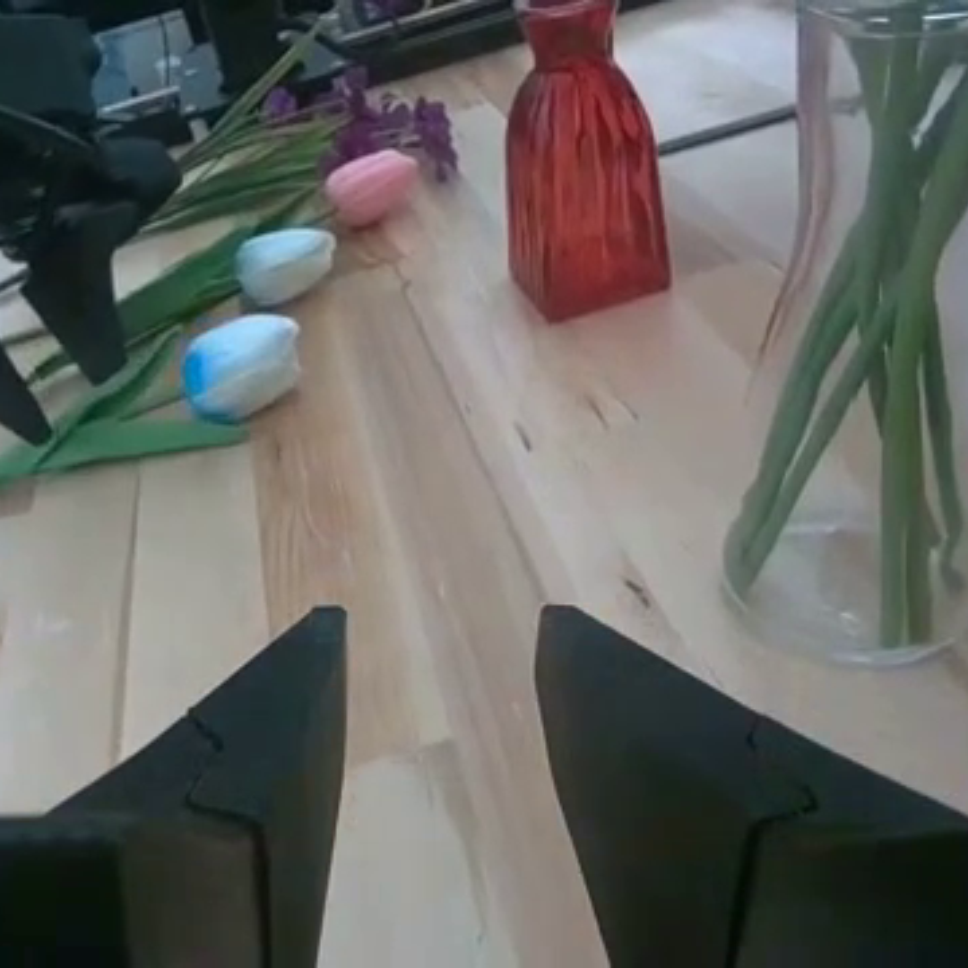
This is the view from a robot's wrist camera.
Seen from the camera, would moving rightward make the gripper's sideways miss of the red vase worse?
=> No.
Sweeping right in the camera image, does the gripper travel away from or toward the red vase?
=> Toward.
